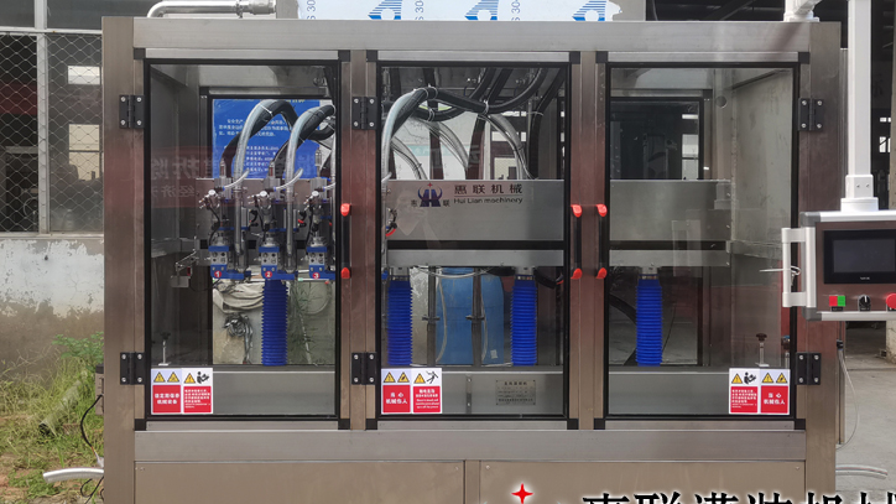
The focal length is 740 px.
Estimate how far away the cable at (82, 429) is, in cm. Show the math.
Edge pixels: (97, 394), (98, 467)
Actual span ≈ 21.0 cm
Span in the image = √((98 − 97)² + (467 − 394)²) = 73 px
Distance from the camera = focal length × actual span / span in the image = 740 × 21.0 / 73 = 212.9 cm
